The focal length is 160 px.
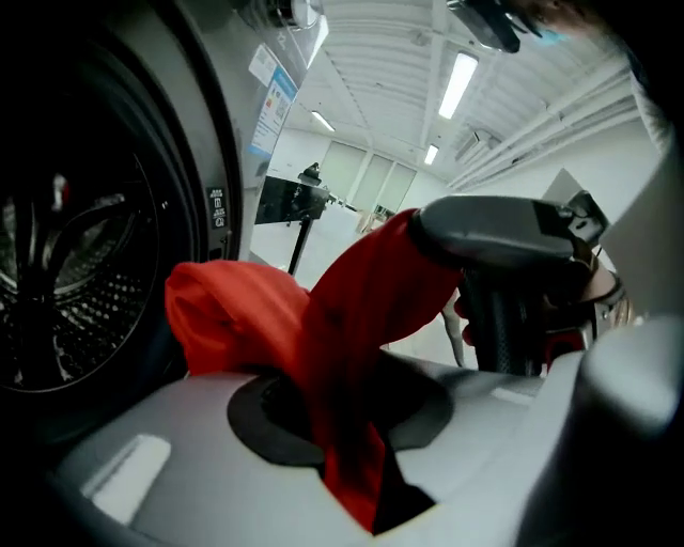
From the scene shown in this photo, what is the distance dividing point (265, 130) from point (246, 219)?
0.411 ft

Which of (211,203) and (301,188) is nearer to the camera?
(211,203)

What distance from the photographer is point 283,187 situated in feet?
1.50

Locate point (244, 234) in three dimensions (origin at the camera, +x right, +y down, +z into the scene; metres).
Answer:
(-0.147, -0.058, 0.229)

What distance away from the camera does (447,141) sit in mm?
2376

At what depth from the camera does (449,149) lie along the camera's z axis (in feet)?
8.44

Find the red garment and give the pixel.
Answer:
(230, 314)

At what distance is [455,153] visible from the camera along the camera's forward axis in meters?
2.58

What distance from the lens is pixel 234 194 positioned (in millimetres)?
169

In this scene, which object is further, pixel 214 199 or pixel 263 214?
pixel 263 214

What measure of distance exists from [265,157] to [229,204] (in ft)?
0.27

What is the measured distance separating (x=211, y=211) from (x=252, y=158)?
0.08 metres

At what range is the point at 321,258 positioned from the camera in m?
2.15

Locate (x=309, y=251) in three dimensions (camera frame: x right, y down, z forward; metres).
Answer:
(-0.391, -0.272, 2.181)

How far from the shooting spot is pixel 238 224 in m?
0.20

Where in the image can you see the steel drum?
[65, 278]

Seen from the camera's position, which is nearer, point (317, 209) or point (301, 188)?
point (301, 188)

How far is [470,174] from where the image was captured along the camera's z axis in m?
2.61
